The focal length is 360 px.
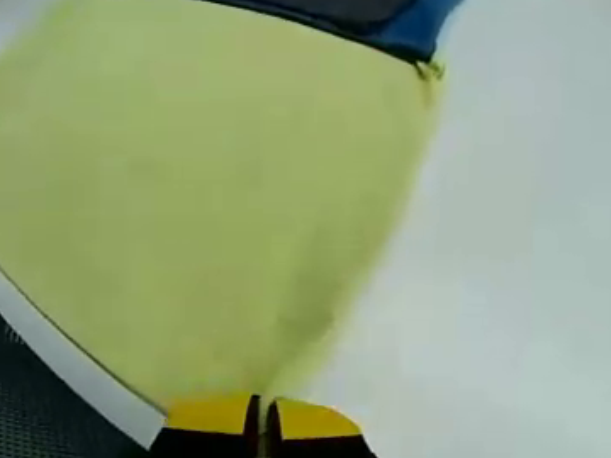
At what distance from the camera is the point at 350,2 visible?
0.23m

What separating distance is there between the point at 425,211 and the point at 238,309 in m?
0.10

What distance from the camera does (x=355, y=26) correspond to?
0.716 ft

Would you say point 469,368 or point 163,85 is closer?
point 469,368

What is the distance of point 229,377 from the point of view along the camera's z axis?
0.418 feet

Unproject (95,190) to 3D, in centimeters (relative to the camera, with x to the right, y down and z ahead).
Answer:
(-10.5, -2.0, 15.8)

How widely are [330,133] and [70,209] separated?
0.457 feet

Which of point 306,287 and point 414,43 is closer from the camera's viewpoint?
point 306,287

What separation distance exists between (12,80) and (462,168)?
1.075 feet

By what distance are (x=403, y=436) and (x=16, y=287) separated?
19.6cm

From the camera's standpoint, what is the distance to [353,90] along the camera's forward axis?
7.66 inches

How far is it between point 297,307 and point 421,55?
181 millimetres

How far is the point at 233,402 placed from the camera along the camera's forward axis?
0.317 feet

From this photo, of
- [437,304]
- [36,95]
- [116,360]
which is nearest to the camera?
[116,360]

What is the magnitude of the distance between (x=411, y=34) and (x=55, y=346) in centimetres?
28.4

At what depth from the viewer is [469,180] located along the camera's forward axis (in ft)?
0.58

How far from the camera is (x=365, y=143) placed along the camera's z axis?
0.18 metres

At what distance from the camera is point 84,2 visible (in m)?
0.24

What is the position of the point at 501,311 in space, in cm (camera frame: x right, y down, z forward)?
(9.5, 3.8, 15.0)

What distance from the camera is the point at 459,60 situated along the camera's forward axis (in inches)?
8.65

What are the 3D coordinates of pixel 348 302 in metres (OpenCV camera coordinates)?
(0.018, 0.031, 0.147)

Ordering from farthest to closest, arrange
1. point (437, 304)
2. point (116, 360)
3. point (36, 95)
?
point (36, 95) > point (437, 304) > point (116, 360)
